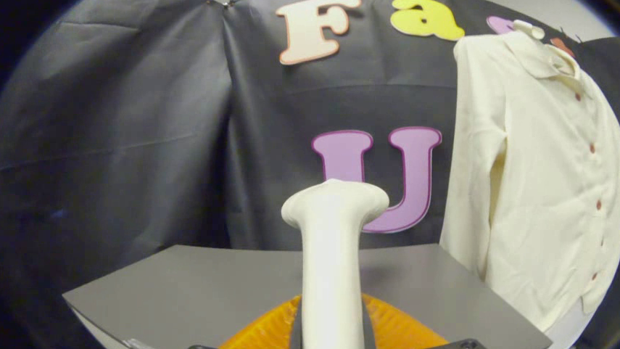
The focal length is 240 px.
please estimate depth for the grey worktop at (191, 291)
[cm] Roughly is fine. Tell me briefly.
Close to 25 centimetres.
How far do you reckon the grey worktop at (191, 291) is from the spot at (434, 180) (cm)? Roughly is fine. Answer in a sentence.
That's roughly 58 centimetres.
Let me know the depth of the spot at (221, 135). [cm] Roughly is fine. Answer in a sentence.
The camera is 56 centimetres from the spot at (221, 135).
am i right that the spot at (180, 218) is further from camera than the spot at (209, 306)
yes
